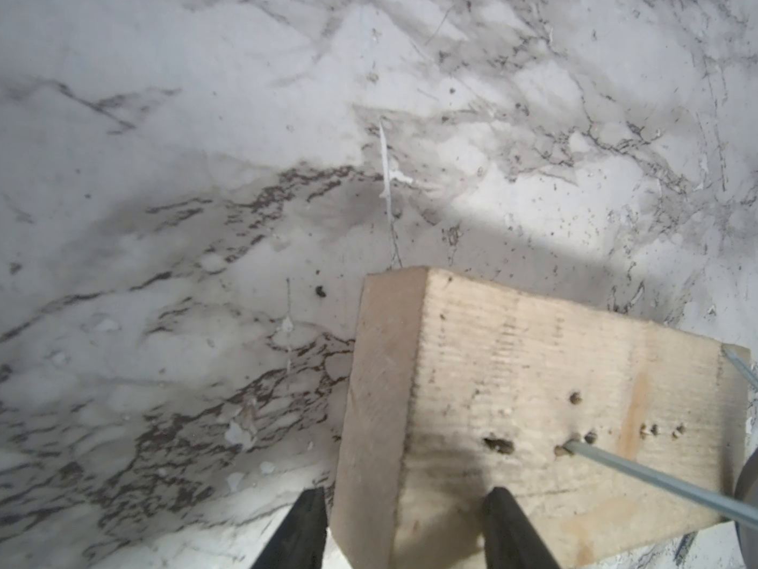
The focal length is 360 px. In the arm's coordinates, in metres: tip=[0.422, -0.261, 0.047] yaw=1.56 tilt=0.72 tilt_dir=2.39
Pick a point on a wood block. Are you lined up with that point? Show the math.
Wood block: at (488, 370)
Going straight down, the gripper lands at: (396, 504)
Offset right in the image ≈ 0.022 m
Offset up in the image ≈ 0.033 m
Image right, in the arm's axes = (cos(yaw), sin(yaw)) = (cos(1.56), sin(1.56)) = (0.011, 1.000)
Image up, in the arm's axes = (-sin(yaw), cos(yaw)) = (-1.000, 0.011)
Move = offset right * image right + offset up * image up = 0.022 * (0.011, 1.000) + 0.033 * (-1.000, 0.011) = (-0.033, 0.022) m
New position = tip + move = (0.422, -0.261) + (-0.033, 0.022) = (0.389, -0.239) m
Length of the move = sqrt((-0.033)^2 + 0.022^2) = 0.040 m
Lined up (within 0.02 m)? 0.040 >= 0.02, so no
